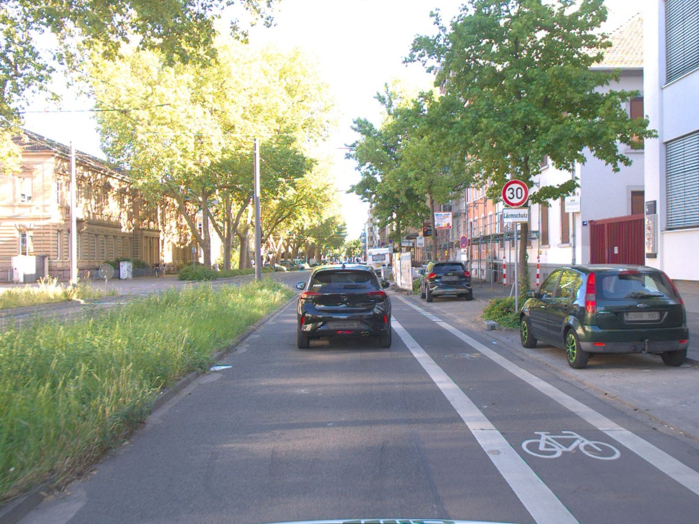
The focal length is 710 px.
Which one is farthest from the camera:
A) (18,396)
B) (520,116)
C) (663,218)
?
(663,218)

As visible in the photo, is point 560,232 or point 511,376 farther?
point 560,232

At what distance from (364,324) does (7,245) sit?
53.9 m

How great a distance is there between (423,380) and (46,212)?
5547cm

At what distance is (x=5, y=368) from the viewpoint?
5376 mm

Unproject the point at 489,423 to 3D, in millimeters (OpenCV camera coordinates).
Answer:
(1334, 1464, 6696)

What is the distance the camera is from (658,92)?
19.1 metres

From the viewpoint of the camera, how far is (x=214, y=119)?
204 ft

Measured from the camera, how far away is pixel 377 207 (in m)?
52.5

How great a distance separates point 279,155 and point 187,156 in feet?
26.6

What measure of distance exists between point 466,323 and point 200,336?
8.83 metres

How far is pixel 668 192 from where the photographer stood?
62.1ft

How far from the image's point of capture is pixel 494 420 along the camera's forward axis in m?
6.85

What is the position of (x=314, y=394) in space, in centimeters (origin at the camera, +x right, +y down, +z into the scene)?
(-41, 148, 828)

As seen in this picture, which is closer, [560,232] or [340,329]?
[340,329]

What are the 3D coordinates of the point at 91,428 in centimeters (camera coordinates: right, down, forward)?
(-198, 122, 545)

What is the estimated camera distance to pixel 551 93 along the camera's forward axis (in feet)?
55.9

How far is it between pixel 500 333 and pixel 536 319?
9.95ft

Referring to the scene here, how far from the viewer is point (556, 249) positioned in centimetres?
2878

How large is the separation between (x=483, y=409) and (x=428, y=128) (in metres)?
9.21

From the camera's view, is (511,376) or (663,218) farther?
(663,218)

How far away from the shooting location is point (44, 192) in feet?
190

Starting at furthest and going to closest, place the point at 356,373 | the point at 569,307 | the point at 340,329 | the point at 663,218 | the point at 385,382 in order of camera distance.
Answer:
the point at 663,218 → the point at 340,329 → the point at 569,307 → the point at 356,373 → the point at 385,382
